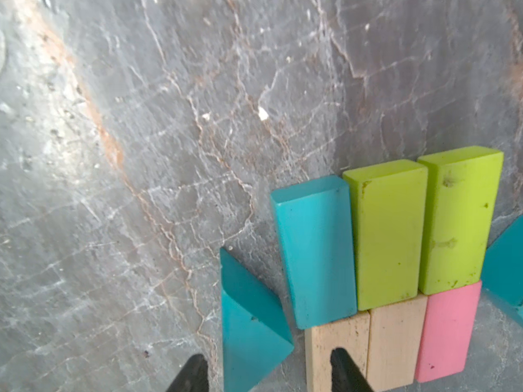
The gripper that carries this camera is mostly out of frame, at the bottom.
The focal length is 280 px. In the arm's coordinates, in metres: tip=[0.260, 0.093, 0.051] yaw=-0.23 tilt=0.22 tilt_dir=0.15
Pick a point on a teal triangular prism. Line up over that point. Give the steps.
Teal triangular prism: at (249, 322)
Spot straight below the gripper: (260, 346)
Error right in the image ≈ -0.004 m
Error up in the image ≈ 0.011 m
Image right, in the arm's axes = (cos(yaw), sin(yaw)) = (cos(-0.23), sin(-0.23)) = (0.974, -0.228)
Image up, in the arm's axes = (-sin(yaw), cos(yaw)) = (0.228, 0.974)
Move = error right × image right + error up × image up = -0.004 × (0.974, -0.228) + 0.011 × (0.228, 0.974) = (-0.001, 0.012) m
Goal = tip + move = (0.260, 0.093) + (-0.001, 0.012) = (0.259, 0.105) m
Distance to move = √((-0.001)² + 0.012²) = 0.012 m
Lined up to begin with (within 0.02 m)? 0.012 < 0.02, so yes
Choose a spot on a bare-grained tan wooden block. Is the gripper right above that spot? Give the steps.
Bare-grained tan wooden block: at (395, 343)
Spot straight below the gripper: (260, 346)
Error right in the image ≈ 0.073 m
Error up in the image ≈ -0.026 m
Image right, in the arm's axes = (cos(yaw), sin(yaw)) = (cos(-0.23), sin(-0.23)) = (0.974, -0.228)
Image up, in the arm's axes = (-sin(yaw), cos(yaw)) = (0.228, 0.974)
Move = error right × image right + error up × image up = 0.073 × (0.974, -0.228) + (-0.026) × (0.228, 0.974) = (0.065, -0.042) m
Goal = tip + move = (0.260, 0.093) + (0.065, -0.042) = (0.325, 0.051) m
Distance to move = √(0.065² + (-0.042)²) = 0.077 m
Lined up (within 0.02 m)? 0.077 ≥ 0.02, so no
